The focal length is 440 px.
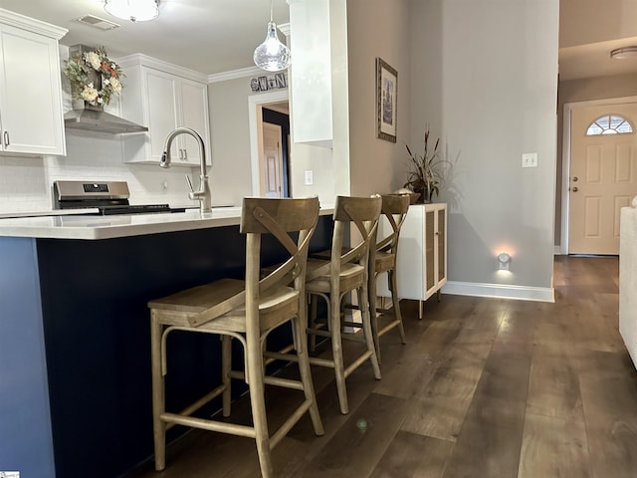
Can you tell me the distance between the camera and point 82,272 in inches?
51.9

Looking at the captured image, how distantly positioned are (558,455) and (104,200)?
13.9 ft

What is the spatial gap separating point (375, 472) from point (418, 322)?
68.7 inches

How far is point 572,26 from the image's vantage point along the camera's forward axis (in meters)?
4.40

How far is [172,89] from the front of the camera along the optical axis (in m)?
4.89

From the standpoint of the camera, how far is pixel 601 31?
4238 millimetres

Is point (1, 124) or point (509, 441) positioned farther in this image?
point (1, 124)

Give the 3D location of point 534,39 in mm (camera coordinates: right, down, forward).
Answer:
(1722, -1587, 3514)

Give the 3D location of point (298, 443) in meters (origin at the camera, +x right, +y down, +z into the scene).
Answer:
(-0.08, 0.76, 1.63)

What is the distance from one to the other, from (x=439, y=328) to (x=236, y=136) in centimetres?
341

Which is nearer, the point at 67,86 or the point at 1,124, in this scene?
the point at 1,124

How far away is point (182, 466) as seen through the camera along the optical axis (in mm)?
1512

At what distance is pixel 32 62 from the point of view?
11.8 ft

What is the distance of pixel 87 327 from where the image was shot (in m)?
1.34

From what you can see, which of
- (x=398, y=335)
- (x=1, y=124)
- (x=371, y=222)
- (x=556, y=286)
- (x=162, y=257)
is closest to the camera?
(x=162, y=257)

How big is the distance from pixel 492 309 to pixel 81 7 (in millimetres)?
3907

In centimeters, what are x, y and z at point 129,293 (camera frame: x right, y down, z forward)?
(-63, 18, 149)

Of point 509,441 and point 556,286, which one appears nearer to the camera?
point 509,441

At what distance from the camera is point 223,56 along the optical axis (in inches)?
183

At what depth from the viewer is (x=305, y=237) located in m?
1.54

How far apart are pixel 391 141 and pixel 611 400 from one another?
2.30 metres

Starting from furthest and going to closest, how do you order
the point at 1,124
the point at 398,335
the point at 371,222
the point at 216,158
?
the point at 216,158
the point at 1,124
the point at 398,335
the point at 371,222

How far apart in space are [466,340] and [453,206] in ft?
5.04
